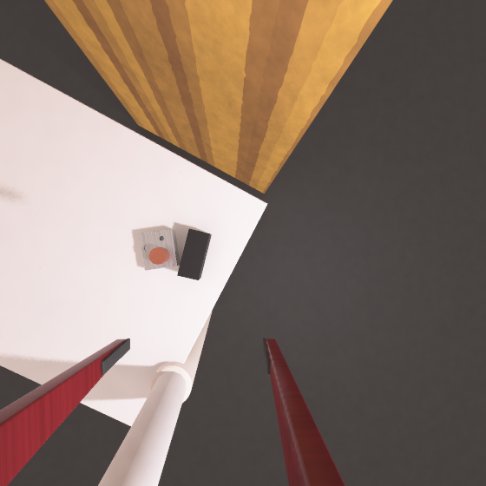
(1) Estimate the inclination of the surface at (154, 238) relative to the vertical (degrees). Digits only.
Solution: 90
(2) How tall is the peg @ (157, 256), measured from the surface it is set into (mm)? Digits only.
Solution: 24
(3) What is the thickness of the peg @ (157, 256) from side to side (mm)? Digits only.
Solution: 35
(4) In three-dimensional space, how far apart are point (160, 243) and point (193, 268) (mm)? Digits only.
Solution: 95
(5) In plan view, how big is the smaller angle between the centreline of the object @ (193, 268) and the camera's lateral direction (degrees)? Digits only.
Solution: 76
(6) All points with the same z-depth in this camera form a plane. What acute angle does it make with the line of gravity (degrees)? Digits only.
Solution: 86
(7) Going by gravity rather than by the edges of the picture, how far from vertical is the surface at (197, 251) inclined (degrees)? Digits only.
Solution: 90
